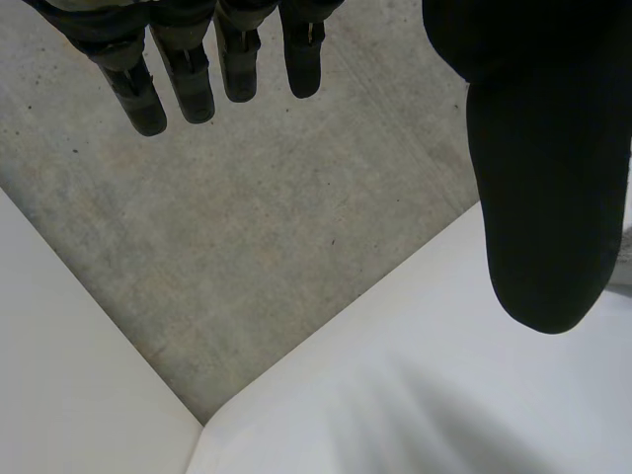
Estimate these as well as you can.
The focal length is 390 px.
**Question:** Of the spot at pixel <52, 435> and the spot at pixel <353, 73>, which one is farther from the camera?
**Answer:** the spot at pixel <353, 73>

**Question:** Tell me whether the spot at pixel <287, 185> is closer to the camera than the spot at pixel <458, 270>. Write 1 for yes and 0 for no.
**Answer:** 0

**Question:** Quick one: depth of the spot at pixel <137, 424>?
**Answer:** about 502 mm

